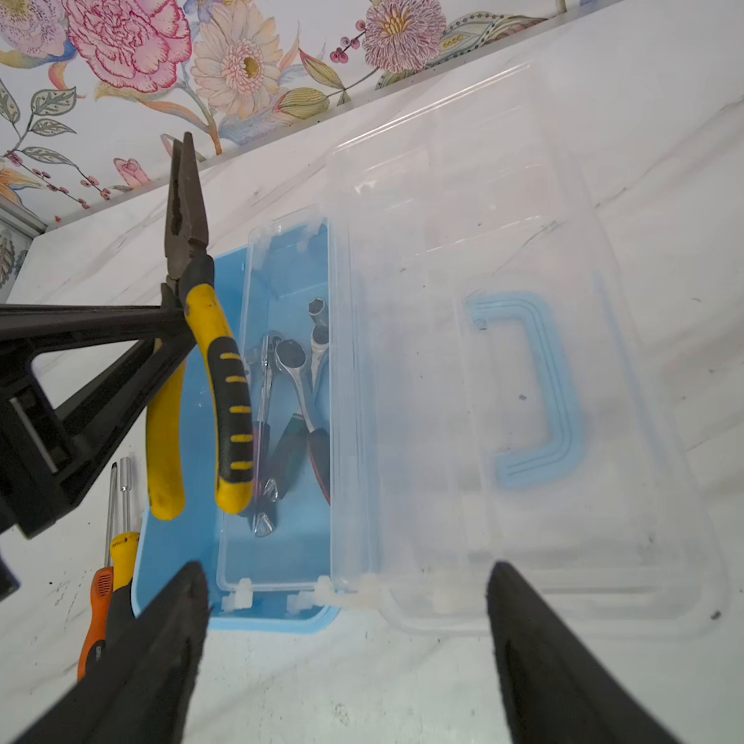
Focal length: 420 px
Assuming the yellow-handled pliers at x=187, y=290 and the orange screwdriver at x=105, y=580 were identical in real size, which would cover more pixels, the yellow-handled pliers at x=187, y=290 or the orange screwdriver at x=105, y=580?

the yellow-handled pliers

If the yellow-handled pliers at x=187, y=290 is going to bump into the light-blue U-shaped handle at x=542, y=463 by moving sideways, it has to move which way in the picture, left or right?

right

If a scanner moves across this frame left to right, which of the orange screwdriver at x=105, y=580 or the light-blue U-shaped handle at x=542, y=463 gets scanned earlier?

the orange screwdriver

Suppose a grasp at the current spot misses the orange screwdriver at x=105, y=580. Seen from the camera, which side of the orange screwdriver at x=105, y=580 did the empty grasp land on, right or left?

right

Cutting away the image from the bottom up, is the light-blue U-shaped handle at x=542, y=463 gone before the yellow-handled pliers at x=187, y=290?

yes

